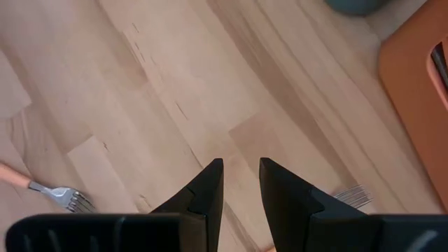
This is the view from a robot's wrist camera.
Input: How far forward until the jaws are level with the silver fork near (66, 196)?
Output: Still 5.0 in.
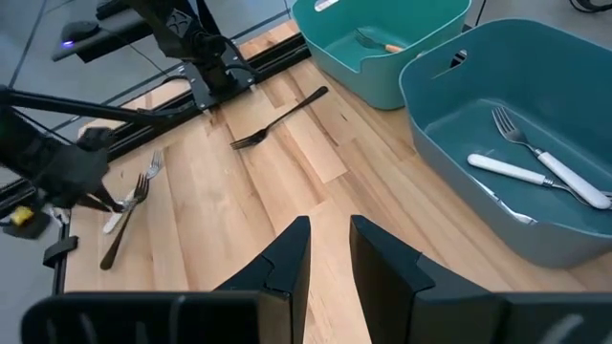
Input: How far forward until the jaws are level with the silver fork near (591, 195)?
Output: Still 8.5 in.
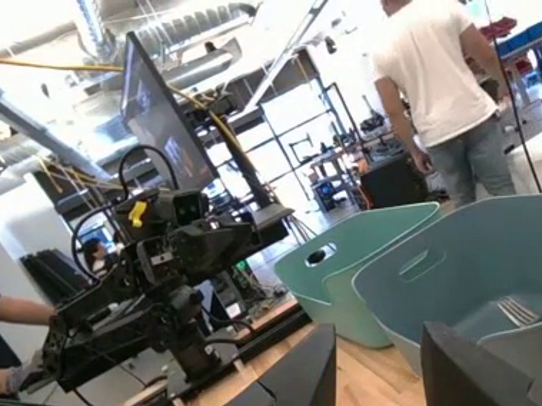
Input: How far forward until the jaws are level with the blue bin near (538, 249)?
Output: Still 13.3 in.
